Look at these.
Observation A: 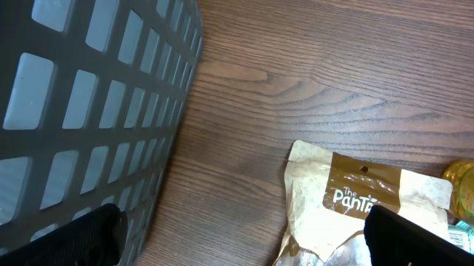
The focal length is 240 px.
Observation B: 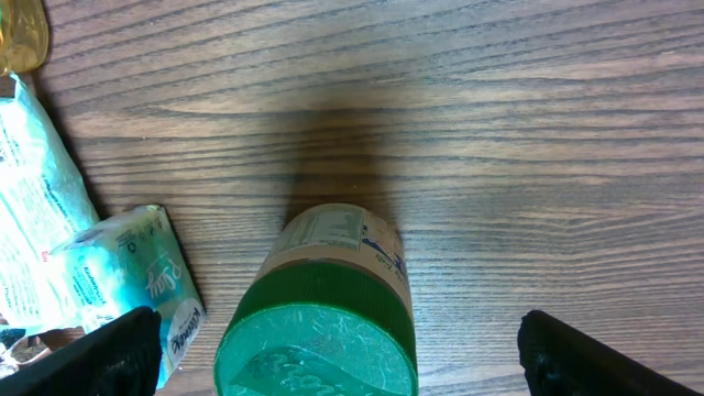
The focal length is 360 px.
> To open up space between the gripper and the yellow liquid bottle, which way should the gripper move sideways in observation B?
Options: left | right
right
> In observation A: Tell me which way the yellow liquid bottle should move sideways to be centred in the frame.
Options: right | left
left
